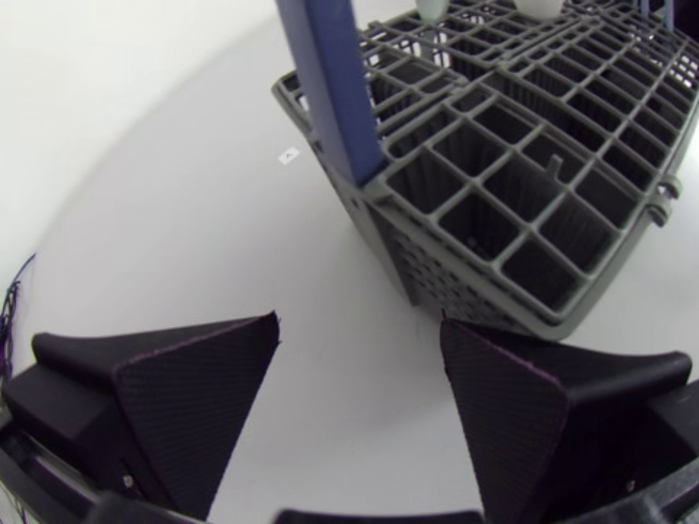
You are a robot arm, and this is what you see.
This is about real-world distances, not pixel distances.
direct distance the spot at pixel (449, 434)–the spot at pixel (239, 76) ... 49.0 cm
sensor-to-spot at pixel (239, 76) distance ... 40.7 cm
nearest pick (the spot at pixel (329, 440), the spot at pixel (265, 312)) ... the spot at pixel (329, 440)
